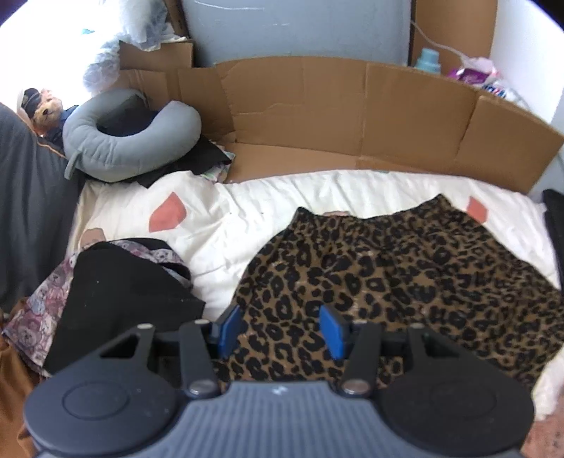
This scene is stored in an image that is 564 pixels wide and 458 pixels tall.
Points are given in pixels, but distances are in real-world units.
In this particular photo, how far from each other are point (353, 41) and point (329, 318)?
0.46 meters

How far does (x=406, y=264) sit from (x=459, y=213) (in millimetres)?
167

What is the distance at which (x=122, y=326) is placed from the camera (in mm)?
253

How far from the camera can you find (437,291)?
11.55 inches

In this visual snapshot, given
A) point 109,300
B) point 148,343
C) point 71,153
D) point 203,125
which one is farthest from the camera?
point 203,125

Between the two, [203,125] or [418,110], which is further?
[203,125]

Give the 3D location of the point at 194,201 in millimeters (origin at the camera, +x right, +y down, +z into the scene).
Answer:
(-146, -74, 413)

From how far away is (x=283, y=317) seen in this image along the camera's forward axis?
331mm

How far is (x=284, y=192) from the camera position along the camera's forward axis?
0.45 metres

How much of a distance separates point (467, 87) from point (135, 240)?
0.61 m

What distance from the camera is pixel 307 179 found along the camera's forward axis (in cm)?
46.1

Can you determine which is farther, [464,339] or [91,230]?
[91,230]

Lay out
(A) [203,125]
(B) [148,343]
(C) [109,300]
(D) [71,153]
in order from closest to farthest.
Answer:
(B) [148,343]
(C) [109,300]
(D) [71,153]
(A) [203,125]

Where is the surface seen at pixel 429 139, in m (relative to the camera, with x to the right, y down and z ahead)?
(0.283, -0.206, 0.415)

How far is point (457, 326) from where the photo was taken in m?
0.27

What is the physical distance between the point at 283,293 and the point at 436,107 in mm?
414

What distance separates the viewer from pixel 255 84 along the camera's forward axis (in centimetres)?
42.8

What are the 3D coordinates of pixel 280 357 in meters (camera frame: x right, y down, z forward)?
(-0.002, 0.135, 0.297)

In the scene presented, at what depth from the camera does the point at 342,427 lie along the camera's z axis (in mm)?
45

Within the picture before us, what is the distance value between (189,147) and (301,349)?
0.40 m

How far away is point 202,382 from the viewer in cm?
6.0

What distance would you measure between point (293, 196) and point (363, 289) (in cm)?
20.0

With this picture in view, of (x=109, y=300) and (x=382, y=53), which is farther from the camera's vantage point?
(x=382, y=53)
